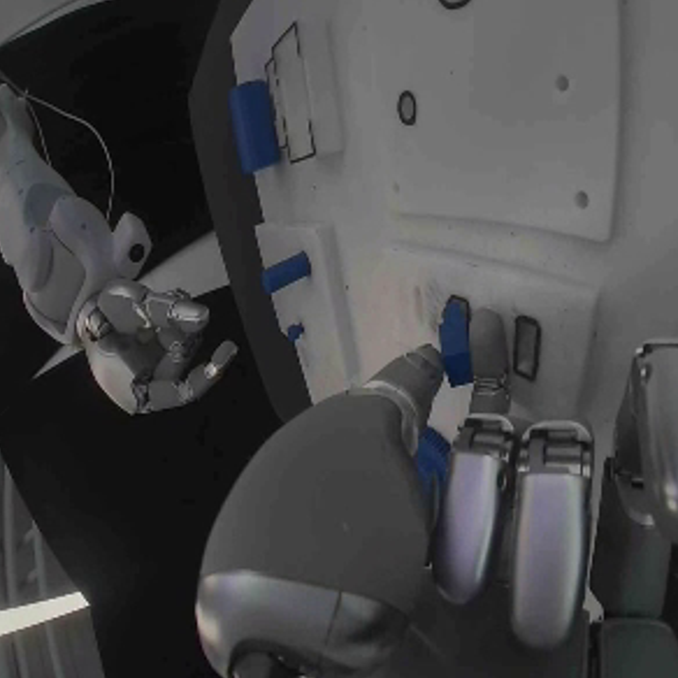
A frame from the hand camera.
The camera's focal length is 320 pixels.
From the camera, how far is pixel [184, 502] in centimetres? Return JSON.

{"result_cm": 125.4}

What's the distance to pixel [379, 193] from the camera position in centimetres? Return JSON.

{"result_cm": 17.8}

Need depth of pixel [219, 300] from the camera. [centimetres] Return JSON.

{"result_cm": 147.0}

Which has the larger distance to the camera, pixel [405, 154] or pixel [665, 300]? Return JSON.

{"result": "pixel [405, 154]"}

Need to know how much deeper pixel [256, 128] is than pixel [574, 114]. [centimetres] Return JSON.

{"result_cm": 17.6}

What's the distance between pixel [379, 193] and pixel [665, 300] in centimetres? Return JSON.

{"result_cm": 14.9}

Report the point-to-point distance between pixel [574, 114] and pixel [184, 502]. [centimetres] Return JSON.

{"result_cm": 153.0}

